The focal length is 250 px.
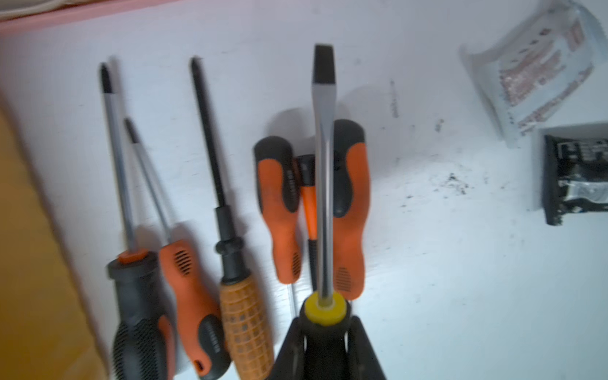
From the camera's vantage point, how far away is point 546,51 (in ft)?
0.410

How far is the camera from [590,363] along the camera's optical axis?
0.590 ft

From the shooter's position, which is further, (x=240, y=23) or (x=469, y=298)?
(x=469, y=298)

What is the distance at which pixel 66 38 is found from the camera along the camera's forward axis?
147 millimetres

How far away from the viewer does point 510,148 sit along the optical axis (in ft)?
0.482

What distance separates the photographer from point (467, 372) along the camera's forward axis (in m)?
0.182

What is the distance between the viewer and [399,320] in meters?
0.174

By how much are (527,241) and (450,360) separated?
0.101 metres

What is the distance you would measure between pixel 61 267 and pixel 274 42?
182mm

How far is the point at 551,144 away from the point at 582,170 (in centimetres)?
2.2

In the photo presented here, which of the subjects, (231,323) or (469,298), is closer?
(231,323)

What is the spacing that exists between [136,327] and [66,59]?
148 millimetres

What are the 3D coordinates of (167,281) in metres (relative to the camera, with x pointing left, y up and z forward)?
(0.082, -0.051, 0.155)

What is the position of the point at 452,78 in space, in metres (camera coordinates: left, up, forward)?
(-0.094, 0.065, 0.147)

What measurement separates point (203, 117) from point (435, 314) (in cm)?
20.1

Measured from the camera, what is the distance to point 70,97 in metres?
0.152

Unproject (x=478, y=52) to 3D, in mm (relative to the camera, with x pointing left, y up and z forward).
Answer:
(-109, 80, 144)

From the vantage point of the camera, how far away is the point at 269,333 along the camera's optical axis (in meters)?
0.160

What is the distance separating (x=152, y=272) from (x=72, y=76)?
115mm

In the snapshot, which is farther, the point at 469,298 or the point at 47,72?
the point at 469,298

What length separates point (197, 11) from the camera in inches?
5.64
